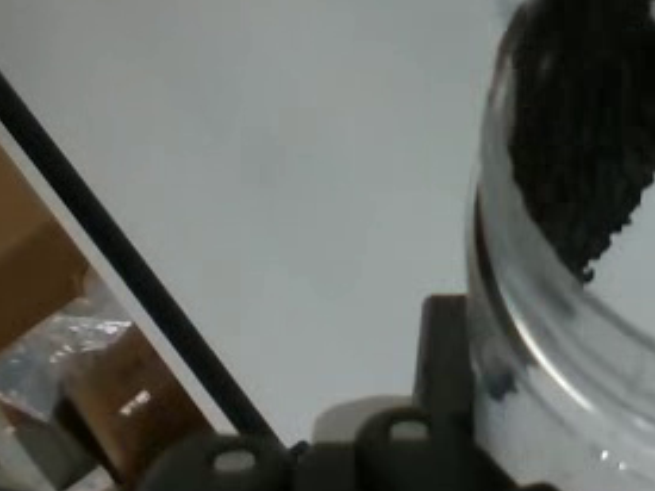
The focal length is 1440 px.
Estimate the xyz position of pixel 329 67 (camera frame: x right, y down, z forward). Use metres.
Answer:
(0.001, -0.136, 1.103)

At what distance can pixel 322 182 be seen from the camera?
1.127 m

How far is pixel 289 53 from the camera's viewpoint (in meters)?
1.107

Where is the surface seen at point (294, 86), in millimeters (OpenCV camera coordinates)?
(-26, -122, 1112)

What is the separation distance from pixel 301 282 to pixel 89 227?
10.38 inches

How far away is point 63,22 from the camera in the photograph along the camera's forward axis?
1.139 meters

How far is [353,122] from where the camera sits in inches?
43.67

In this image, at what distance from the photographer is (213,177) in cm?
114.6

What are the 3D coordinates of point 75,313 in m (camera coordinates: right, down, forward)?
(-0.236, 0.063, 1.394)

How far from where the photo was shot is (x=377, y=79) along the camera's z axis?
1.097 m

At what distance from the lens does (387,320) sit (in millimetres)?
1143

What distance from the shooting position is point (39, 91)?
115.7 cm

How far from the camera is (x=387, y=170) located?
1.112 meters
